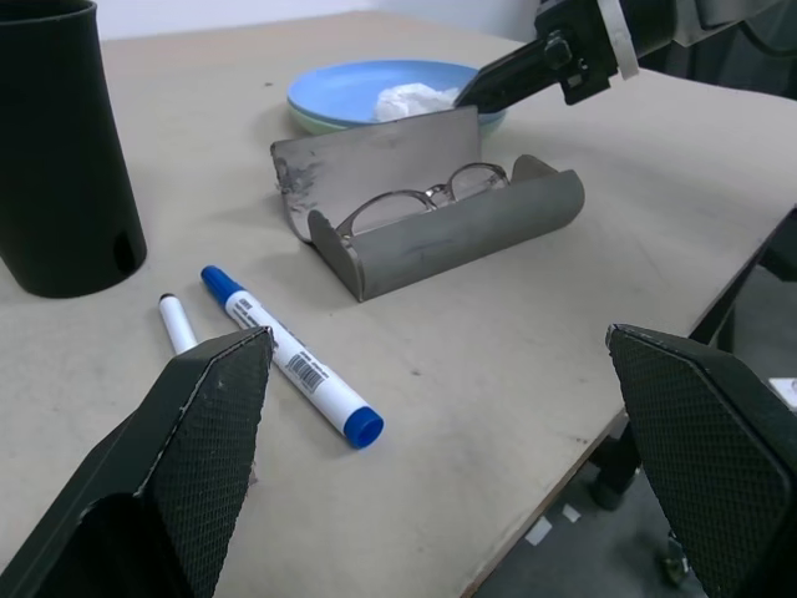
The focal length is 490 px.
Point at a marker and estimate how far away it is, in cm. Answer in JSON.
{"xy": [333, 398], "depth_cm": 17.5}
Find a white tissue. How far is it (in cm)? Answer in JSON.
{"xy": [414, 99], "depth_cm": 36.7}
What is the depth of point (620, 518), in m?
0.989
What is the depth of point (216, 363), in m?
0.077
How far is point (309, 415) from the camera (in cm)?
18.3
